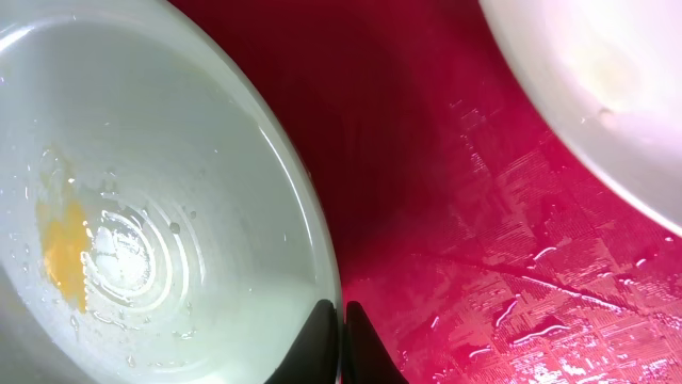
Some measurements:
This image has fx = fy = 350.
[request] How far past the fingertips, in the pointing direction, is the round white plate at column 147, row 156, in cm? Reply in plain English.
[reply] Only counting the approach direction, the round white plate at column 147, row 156 is forward of the fingertip plane by 4.0 cm.
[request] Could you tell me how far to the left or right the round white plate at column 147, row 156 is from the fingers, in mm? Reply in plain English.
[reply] To line the gripper up with the round white plate at column 147, row 156, it needs to move 65 mm to the left.
